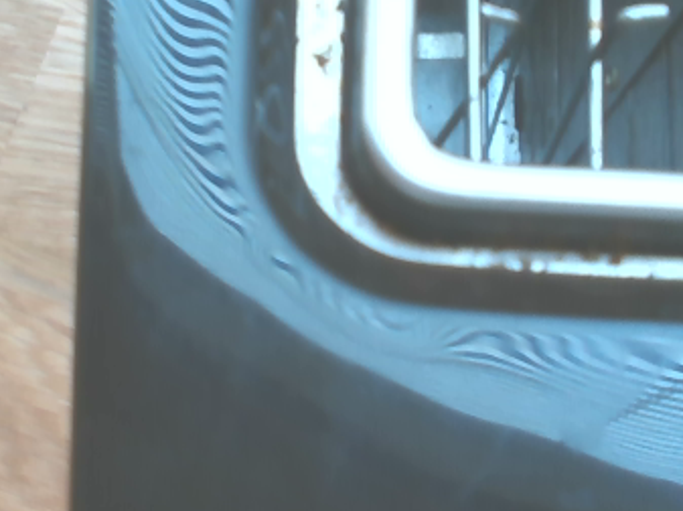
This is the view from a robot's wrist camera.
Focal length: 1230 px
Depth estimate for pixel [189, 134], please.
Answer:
Approximately 98 mm
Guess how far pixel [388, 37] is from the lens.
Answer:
Approximately 101 mm
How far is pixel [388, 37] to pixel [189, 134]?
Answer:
Approximately 18 mm
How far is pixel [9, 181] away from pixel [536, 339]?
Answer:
Approximately 176 mm
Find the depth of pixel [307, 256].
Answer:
Approximately 96 mm
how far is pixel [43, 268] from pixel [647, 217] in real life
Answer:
Approximately 169 mm
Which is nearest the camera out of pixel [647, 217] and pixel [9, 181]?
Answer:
Pixel [647, 217]
